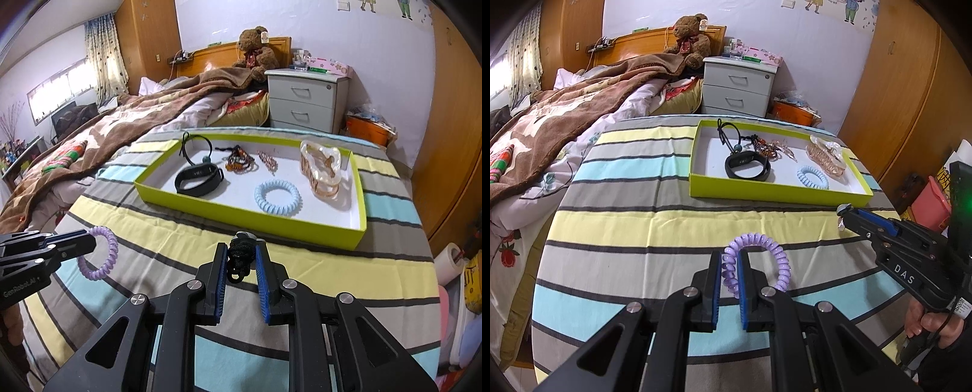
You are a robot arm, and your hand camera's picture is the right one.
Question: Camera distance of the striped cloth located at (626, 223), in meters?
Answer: 0.183 meters.

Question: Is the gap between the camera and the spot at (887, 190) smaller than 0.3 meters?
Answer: No.

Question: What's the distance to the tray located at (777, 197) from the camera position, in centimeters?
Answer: 22.3 centimeters.

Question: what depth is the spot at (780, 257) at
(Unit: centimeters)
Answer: 13.2 centimeters.

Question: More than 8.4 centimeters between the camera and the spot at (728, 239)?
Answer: Yes.

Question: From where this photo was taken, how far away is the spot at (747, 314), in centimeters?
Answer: 6.8 centimeters.

